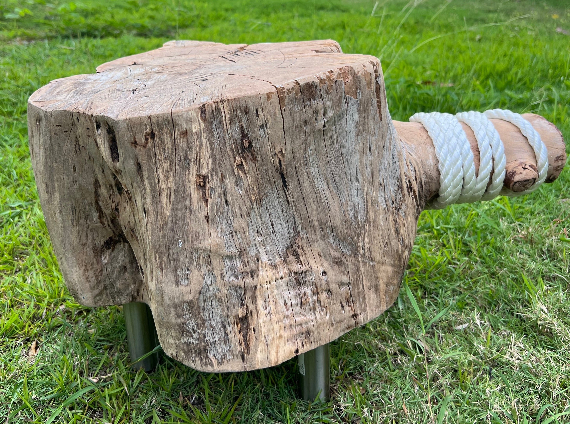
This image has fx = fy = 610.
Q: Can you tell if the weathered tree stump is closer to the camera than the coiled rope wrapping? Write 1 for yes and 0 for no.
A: 1
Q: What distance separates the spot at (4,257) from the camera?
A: About 114.1 centimeters from the camera.
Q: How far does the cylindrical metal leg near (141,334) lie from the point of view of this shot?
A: Roughly 94.1 centimeters from the viewpoint.
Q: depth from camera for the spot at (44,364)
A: 94.5 centimeters, roughly.
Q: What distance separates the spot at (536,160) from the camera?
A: I'd say 91.1 centimeters.
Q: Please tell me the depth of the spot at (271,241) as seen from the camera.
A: I'd say 75.2 centimeters.
